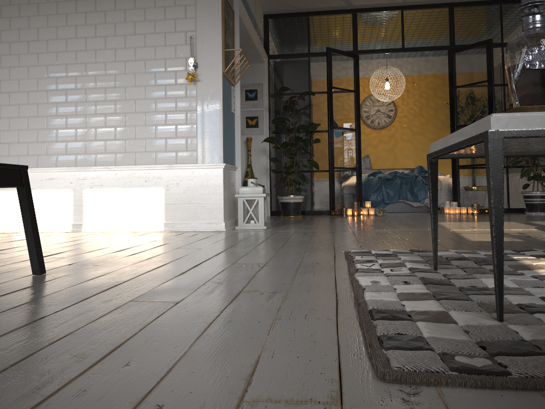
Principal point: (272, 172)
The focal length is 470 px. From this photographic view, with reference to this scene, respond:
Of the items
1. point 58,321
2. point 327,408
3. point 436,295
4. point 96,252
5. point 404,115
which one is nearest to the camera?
point 327,408

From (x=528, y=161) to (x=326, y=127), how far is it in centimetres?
269

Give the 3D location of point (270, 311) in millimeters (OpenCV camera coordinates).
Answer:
(-7, 383, 1299)

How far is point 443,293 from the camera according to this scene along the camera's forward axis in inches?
54.6

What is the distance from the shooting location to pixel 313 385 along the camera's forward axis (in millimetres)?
791

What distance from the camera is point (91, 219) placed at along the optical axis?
14.1 feet

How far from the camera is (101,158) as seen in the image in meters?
4.30

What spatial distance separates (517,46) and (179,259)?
178 cm

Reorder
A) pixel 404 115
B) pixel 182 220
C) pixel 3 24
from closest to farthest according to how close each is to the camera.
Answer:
pixel 182 220 < pixel 3 24 < pixel 404 115

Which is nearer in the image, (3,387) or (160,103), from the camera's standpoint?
(3,387)

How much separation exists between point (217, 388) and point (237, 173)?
396cm

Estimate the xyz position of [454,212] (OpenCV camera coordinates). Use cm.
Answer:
(243, 53, 630)

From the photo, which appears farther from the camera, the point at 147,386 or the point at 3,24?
the point at 3,24

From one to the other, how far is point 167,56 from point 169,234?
160 centimetres

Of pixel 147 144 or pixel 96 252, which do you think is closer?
pixel 96 252

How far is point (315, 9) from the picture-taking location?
271 inches

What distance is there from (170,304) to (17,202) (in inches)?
144

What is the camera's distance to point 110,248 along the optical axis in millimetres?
2936

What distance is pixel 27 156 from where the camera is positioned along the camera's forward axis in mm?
4387

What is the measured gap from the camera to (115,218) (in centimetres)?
428

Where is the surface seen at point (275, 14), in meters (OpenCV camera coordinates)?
(0.04, -2.36, 7.02)

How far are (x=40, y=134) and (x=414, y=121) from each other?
702cm

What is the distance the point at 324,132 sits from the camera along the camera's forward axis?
6.86 metres
